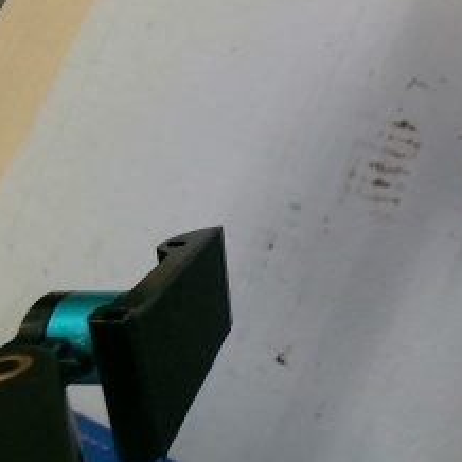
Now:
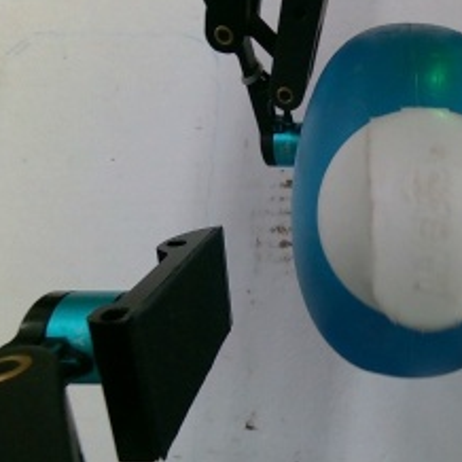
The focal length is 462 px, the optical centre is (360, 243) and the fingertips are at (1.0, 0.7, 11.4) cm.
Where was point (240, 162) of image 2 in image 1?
[359, 88]
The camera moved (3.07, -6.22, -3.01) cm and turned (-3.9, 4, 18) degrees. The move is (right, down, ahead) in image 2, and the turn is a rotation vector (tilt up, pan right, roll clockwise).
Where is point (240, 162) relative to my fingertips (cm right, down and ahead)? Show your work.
Same point in image 1: (359, 88)
Lens distortion: small
Corrected for the turn = (359, 88) rotated by (3.9, -4, -18) degrees = (272, 65)
Parallax in y = 65 - 162 = -97 px
Pixels from centre = 65 - 243 = -178 px
Depth = (focal length * move down - pixels from centre * move ahead) / parallax = (462 * (-6.22) - (-178) * (-3.01)) / (-97) = (-2873.64 - 535.78) / (-97) = -3409.42 / (-97) = 35.1 cm
Right of the camera = (x - centre x) * depth / focal length = (240 - 360) * 35.1 / 462 = -9.1 cm
Down from the camera = (y - centre y) * depth / focal length = (162 - 243) * 35.1 / 462 = -6.2 cm
Offset = (right, down, depth) - fingertips = (-9.1, -6.2, 35.1) - (1.0, 0.7, 11.4) = (-10.1, -6.9, 23.7) cm
Between the fingers? no
